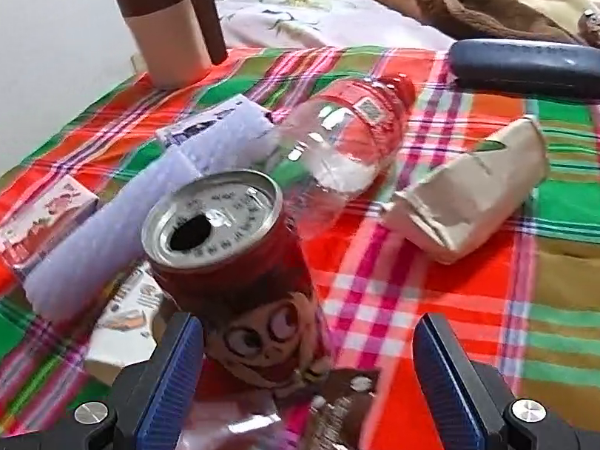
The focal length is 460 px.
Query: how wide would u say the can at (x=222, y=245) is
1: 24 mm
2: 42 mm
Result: 2
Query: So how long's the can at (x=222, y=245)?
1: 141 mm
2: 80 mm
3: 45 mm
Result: 2
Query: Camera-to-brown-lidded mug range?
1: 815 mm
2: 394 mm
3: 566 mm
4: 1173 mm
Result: 2
